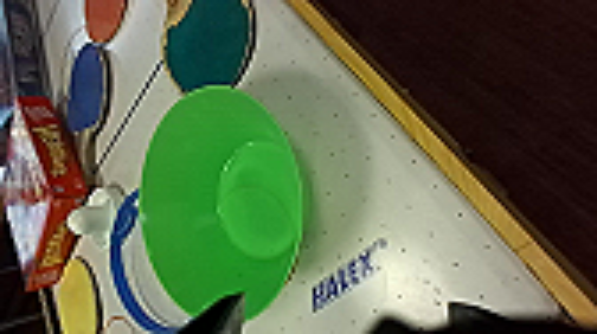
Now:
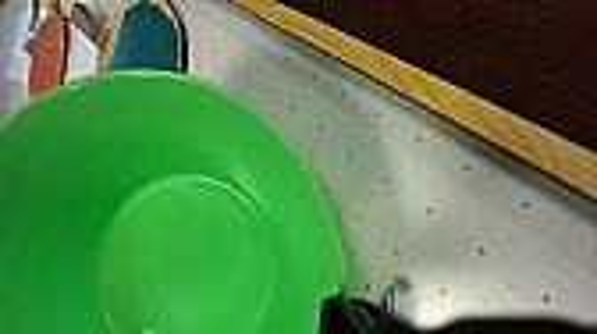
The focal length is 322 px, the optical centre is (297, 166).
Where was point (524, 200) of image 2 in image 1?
[459, 211]
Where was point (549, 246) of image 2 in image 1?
[465, 239]
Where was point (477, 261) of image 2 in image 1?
[427, 239]
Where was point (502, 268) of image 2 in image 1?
[439, 245]
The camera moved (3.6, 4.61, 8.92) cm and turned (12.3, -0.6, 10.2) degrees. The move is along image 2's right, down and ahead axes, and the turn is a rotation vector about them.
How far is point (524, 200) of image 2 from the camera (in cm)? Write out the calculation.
In image 1: (459, 211)
Lens distortion: small
With the camera's turn undone = (459, 211) rotated by (-12.3, 0.6, -10.2) degrees = (483, 253)
Parallax in y = 253 − 200 = 53 px
Pixels from centre = 253 − 166 = 87 px
Depth = (focal length × move down − pixels from centre × move ahead) ÷ parallax = (322 × 4.61 − 87 × 8.92) ÷ 53 = (1484.42 − 776.04) ÷ 53 = 708.38 ÷ 53 = 13.4 cm
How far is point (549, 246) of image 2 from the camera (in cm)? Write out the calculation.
In image 1: (465, 239)
Lens distortion: small
With the camera's turn undone = (465, 239) rotated by (-12.3, 0.6, -10.2) degrees = (498, 282)
Parallax in x = 498 − 549 = -51 px
Pixels from centre = 498 − 297 = 201 px
Depth = (focal length × move right − pixels from centre × move ahead) ÷ parallax = (322 × 3.6 − 201 × 8.92) ÷ (-51) = (1159.2 − 1792.92) ÷ (-51) = -633.72 ÷ (-51) = 12.4 cm
